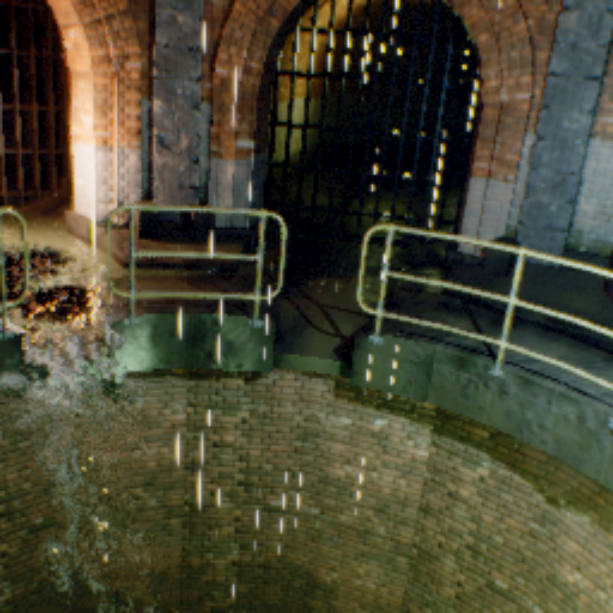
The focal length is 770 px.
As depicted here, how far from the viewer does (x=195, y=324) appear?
901 cm

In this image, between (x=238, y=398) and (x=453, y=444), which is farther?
(x=238, y=398)

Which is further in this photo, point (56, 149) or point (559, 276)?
point (56, 149)

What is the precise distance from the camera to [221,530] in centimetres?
1014

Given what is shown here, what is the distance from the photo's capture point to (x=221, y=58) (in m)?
11.4

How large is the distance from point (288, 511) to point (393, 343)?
293 centimetres

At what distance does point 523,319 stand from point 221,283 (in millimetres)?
3950

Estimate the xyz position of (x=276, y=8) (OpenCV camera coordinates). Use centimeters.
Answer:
(-47, -410, 1149)

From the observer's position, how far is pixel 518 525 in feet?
28.0

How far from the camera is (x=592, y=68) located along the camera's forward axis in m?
10.4

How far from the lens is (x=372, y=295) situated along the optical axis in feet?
37.1

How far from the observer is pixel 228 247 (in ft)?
38.0

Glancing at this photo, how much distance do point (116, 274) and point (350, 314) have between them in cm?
324

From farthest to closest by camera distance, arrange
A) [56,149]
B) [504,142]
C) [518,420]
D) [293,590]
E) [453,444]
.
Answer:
[56,149] > [504,142] > [293,590] > [453,444] > [518,420]

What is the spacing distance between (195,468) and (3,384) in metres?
2.90

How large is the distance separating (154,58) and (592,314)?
6879mm

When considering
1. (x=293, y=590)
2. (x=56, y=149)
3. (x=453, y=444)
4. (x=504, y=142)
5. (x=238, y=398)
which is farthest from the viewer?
(x=56, y=149)

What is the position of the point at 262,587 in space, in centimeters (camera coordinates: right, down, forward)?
(-64, 403, 1042)

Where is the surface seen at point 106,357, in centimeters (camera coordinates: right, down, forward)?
(-238, 65, 891)

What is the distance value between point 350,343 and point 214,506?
113 inches

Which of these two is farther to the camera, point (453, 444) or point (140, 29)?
point (140, 29)

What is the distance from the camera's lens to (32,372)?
845 cm

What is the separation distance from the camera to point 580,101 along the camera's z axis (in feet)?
34.6
